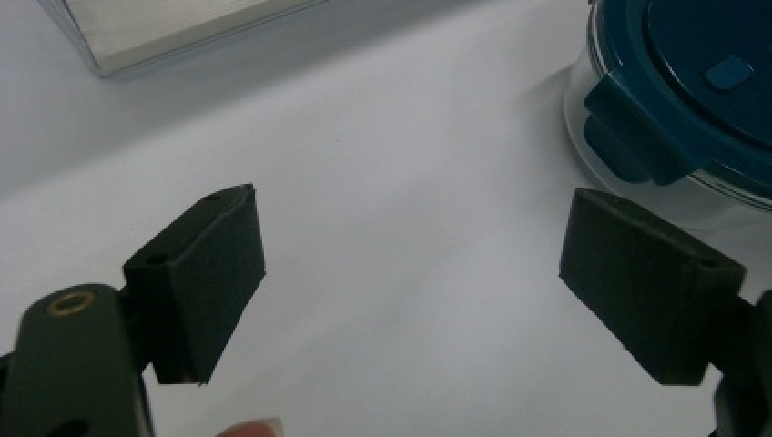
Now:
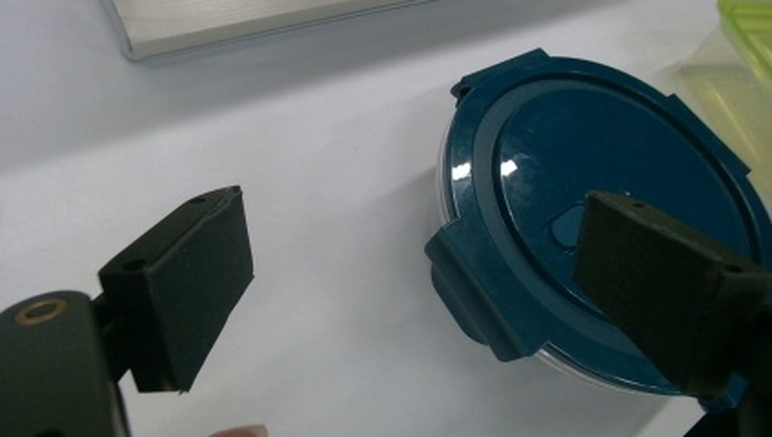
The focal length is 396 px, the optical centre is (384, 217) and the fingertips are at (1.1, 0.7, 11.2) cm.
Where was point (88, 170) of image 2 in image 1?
[67, 194]
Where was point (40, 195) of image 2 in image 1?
[21, 225]
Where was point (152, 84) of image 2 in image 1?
[123, 98]
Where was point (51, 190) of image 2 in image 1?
[32, 218]
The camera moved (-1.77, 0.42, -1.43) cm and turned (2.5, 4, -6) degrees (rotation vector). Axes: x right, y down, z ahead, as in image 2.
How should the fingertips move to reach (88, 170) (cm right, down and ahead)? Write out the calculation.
Match in image 1: (67, 194)
Lens distortion: small
With the camera's turn undone = (67, 194) rotated by (-2.5, -4, 6) degrees = (24, 174)
Shift in x = 24 − 88 = -64 px
Pixels from centre = 24 − 384 = -360 px
Depth = (focal length × move right − pixels from centre × move ahead) / shift = (396 × (-1.77) − (-360) × (-1.43)) / (-64) = (-700.92 − 514.8) / (-64) = -1215.72 / (-64) = 19.0 cm
Right of the camera ≈ -14.4 cm
Down from the camera ≈ -2.3 cm
From the fingertips = (right, down, depth) − fingertips = (-14.4, -2.3, 19.0) − (1.1, 0.7, 11.2) = (-15.5, -3.0, 7.8) cm
If I closed now, would that point be between the fingertips? no
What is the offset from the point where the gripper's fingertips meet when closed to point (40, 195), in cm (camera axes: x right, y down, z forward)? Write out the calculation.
Match in image 1: (21, 225)
Lens distortion: small
With the camera's turn undone = (21, 225) rotated by (-2.5, -4, 6) degrees = (-33, 201)
Shift in x = -33 − 40 = -73 px
Pixels from centre = -33 − 384 = -417 px
Depth = (focal length × move right − pixels from centre × move ahead) / shift = (396 × (-1.77) − (-417) × (-1.43)) / (-73) = (-700.92 − 596.31) / (-73) = -1297.23 / (-73) = 17.8 cm
Right of the camera = (x − centre x) × depth / focal length = (40 − 384) × 17.8 / 396 = -15.5 cm
Down from the camera = (y − centre y) × depth / focal length = (195 − 217) × 17.8 / 396 = -1.0 cm
From the fingertips = (right, down, depth) − fingertips = (-15.5, -1.0, 17.8) − (1.1, 0.7, 11.2) = (-16.6, -1.7, 6.6) cm
If I closed now, would that point be between the fingertips? no
